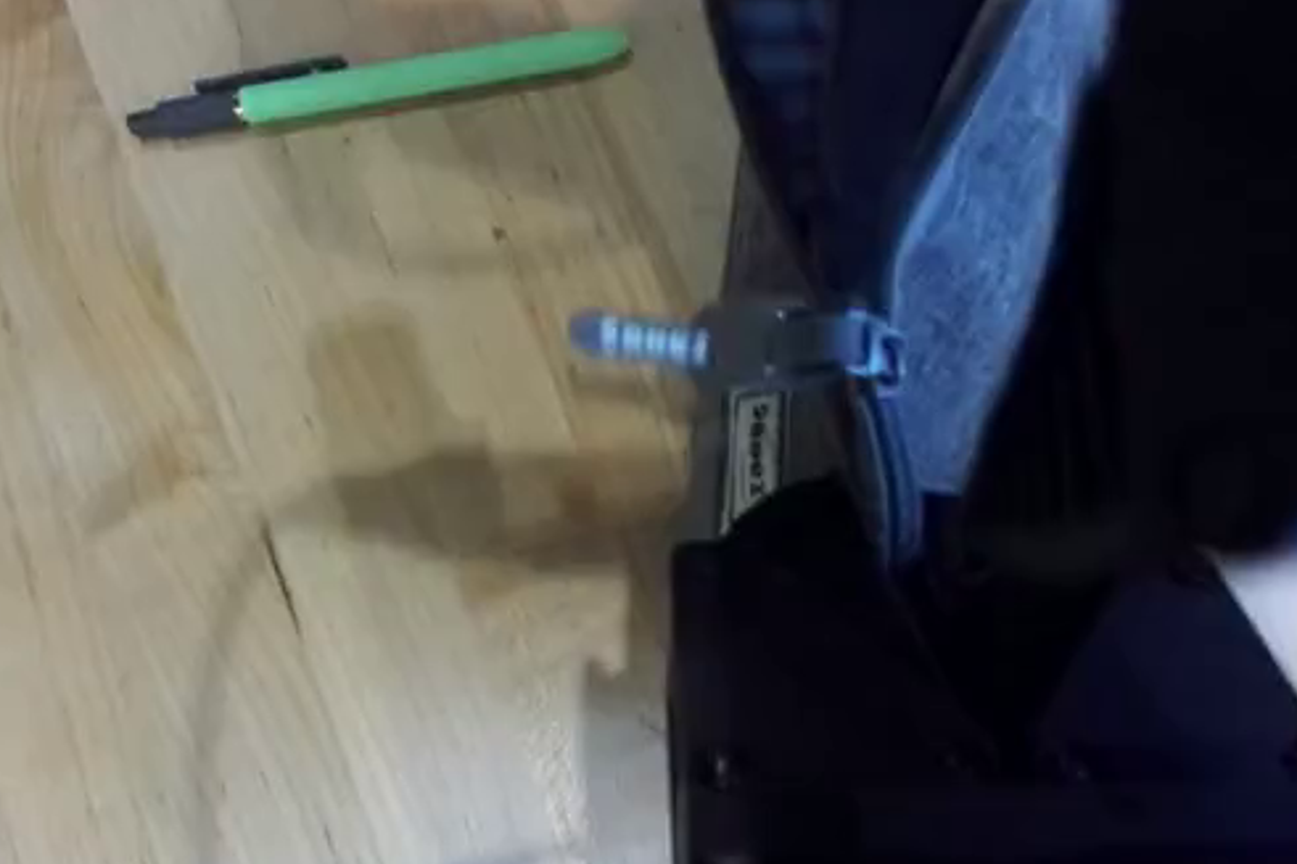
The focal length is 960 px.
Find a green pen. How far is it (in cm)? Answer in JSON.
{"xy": [313, 88], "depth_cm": 27.9}
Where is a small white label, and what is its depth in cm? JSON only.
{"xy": [756, 429], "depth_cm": 20.0}
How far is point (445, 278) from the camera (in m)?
0.280
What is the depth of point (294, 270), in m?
0.281
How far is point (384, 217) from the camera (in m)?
0.283
